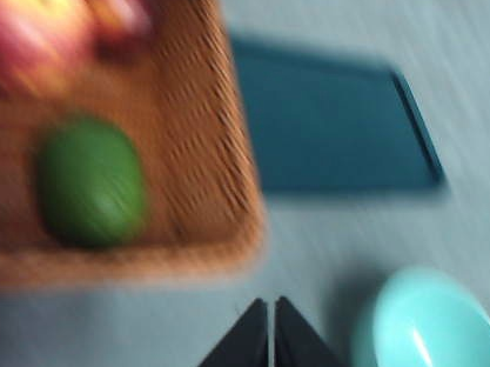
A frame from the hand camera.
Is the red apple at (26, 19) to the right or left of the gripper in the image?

left

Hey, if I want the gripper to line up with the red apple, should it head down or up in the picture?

up

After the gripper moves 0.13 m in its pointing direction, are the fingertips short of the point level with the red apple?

Yes.

